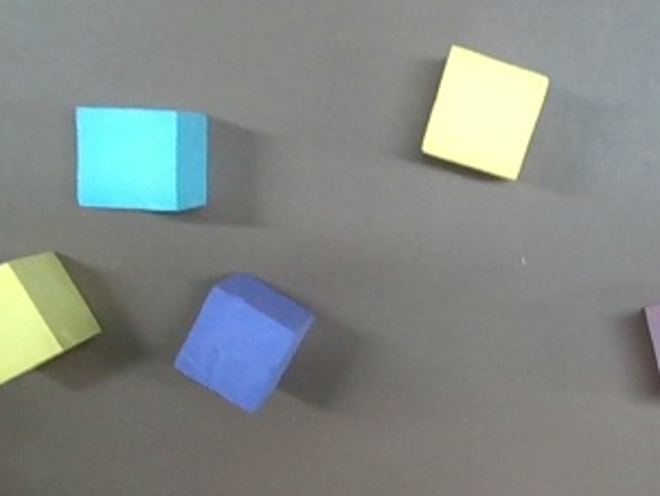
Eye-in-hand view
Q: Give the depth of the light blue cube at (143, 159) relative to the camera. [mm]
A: 502 mm
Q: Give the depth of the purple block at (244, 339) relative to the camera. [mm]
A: 521 mm
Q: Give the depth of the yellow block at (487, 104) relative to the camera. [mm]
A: 486 mm
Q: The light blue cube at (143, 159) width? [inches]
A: 3.0 in
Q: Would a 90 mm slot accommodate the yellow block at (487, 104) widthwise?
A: yes
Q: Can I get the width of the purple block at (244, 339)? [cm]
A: 6.2 cm
